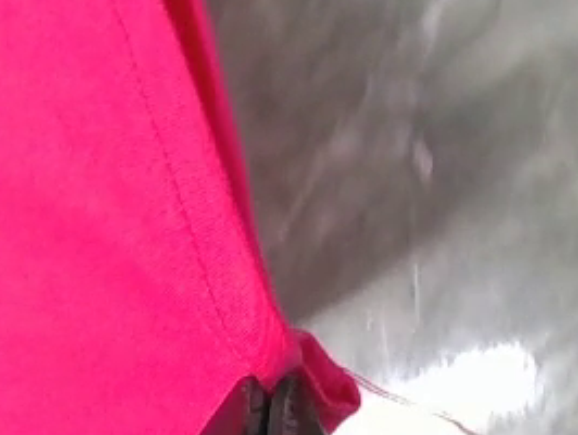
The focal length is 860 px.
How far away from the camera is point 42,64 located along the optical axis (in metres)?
0.21

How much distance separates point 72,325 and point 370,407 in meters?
0.08

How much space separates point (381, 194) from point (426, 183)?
0.01 metres

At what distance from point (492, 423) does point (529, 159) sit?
6.7cm

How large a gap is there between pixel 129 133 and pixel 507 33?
0.290 feet

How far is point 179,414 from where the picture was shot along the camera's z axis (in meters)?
0.21

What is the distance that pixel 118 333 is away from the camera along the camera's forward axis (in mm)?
212

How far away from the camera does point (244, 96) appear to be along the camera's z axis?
0.710 feet

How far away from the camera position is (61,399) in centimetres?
22.4

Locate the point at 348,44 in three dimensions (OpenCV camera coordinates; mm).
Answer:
(14, -40, 204)

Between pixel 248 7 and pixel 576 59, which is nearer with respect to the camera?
pixel 576 59

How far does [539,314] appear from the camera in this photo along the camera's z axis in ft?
0.66

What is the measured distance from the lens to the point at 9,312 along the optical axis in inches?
8.83

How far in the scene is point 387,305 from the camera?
0.21 meters

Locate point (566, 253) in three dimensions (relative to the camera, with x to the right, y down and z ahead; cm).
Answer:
(6.4, 0.8, 19.6)

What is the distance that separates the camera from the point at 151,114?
200 mm

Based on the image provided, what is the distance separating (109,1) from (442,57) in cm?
8.0

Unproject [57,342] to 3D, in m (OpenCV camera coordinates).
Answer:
(-0.060, 0.033, 0.220)

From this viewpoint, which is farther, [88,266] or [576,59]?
[88,266]

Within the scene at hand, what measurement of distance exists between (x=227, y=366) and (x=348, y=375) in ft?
0.10
